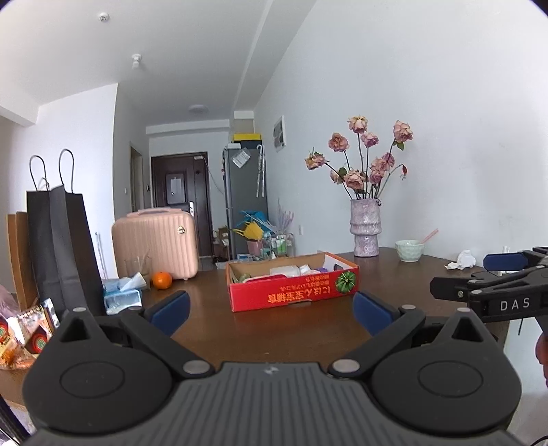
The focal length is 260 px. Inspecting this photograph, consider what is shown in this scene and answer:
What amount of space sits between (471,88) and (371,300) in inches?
36.23

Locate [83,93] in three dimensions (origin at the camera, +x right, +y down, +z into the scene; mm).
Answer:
(-2457, -1765, 2289)

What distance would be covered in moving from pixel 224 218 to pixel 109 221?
2.716 m

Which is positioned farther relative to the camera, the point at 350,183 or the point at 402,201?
the point at 402,201

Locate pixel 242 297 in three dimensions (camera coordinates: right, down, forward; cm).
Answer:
(-6.7, 15.3, 56.4)

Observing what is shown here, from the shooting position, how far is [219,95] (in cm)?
341.9

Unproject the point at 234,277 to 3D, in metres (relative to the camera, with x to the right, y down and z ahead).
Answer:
(-0.112, 0.139, 0.744)

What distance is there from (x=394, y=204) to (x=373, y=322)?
1130 mm

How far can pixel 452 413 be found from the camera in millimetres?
34

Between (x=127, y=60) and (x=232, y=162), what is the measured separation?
195.3 cm

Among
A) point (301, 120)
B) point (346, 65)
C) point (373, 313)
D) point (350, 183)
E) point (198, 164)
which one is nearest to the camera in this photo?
point (373, 313)

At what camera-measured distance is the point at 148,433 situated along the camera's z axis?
0.033m

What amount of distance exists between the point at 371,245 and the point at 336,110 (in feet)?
3.155

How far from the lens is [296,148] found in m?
2.296

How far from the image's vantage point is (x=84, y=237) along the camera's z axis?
528 millimetres

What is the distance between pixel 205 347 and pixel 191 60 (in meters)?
2.973

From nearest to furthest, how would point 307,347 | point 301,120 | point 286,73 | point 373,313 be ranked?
point 373,313 → point 307,347 → point 301,120 → point 286,73

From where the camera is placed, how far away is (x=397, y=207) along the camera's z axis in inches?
42.56

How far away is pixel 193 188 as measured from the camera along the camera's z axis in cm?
491.9

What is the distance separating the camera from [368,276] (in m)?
0.759

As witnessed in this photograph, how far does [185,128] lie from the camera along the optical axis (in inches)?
176.16

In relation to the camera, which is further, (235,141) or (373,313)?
(235,141)

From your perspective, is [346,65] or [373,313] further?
[346,65]
